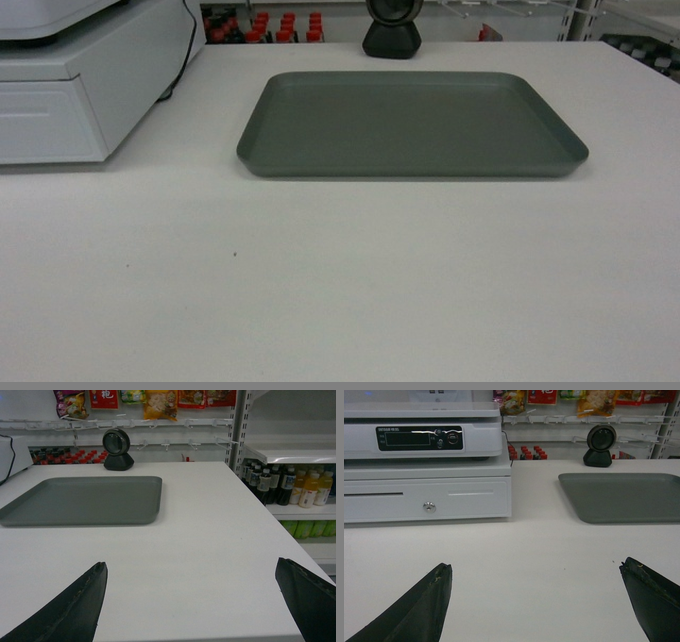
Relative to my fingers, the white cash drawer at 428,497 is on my left.
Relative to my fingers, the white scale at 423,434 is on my left.
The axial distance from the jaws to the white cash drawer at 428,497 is 26.8 cm.
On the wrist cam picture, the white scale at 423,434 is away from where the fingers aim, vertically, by 1.8 cm up.
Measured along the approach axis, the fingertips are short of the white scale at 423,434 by 27.6 cm.
